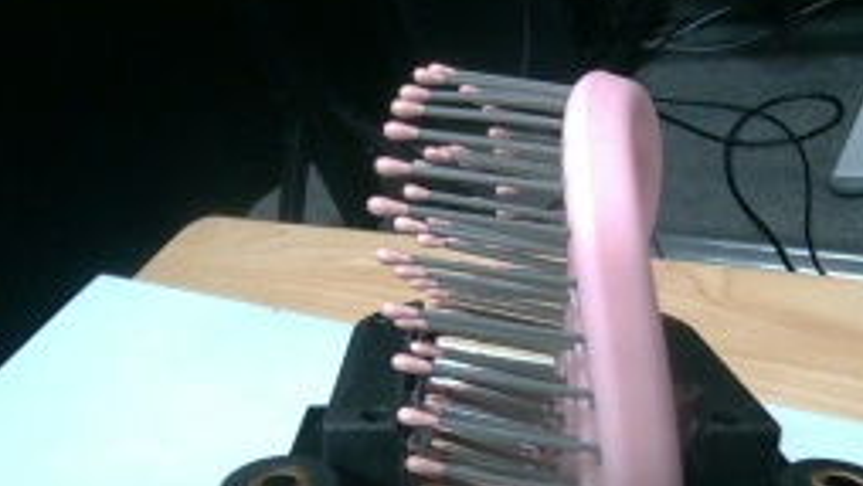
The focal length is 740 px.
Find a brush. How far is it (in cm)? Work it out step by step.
Position in the image: (541, 440)
Endpoints: (413, 398), (671, 406)
Size in the image = √((671 − 413)² + (406 − 398)²) = 258 px
Physical size ≈ 2.8 cm
Distance = focal length × physical size / size in the image = 740 × 2.8 / 258 = 8.0 cm
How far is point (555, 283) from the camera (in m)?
0.082
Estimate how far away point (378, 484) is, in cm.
7.7
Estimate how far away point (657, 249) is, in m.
1.370
